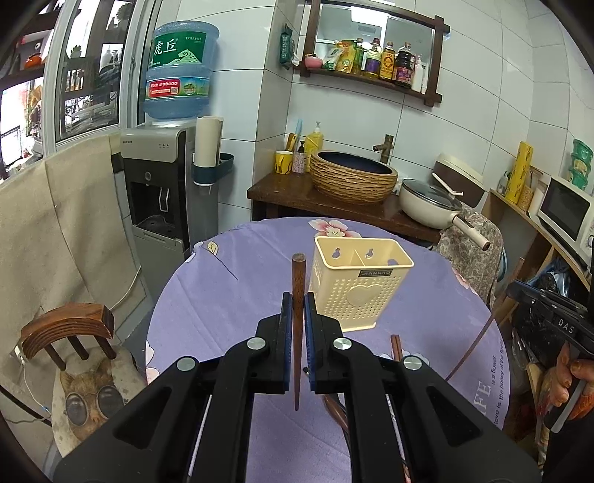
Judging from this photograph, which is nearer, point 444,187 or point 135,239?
point 444,187

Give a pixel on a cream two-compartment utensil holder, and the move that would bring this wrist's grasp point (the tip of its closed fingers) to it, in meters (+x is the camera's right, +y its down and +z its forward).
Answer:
(358,286), offset (0.087, 0.030, 0.179)

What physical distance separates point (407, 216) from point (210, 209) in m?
0.848

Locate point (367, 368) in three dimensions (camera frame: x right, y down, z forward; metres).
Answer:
(0.022, 0.040, 0.061)

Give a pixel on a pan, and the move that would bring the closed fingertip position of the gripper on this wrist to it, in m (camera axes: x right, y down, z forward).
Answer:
(434, 204), offset (0.510, -0.168, 0.597)

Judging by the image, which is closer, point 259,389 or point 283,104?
point 259,389

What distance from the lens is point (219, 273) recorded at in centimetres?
45.2

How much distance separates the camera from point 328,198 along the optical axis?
0.901m

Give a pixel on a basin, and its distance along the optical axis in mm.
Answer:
(353, 178), 796 mm

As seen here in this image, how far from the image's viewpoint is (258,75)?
69.2cm

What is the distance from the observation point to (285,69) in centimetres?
85.9

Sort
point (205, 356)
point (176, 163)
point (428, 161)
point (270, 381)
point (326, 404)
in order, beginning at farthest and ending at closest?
point (428, 161), point (176, 163), point (205, 356), point (326, 404), point (270, 381)

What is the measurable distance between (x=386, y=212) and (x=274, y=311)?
26.23 inches

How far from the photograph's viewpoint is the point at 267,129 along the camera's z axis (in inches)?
36.00

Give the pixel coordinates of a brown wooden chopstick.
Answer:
[297, 282]

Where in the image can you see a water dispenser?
(163, 193)

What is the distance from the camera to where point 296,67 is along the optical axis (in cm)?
92.9

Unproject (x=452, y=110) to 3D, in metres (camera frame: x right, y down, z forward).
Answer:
(0.844, -0.702, 0.877)

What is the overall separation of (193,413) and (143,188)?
0.948 meters

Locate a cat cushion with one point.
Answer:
(91,391)

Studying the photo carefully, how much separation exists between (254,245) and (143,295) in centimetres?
89.1

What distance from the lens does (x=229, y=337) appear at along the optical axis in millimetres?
335

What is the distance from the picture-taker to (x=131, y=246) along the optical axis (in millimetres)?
861
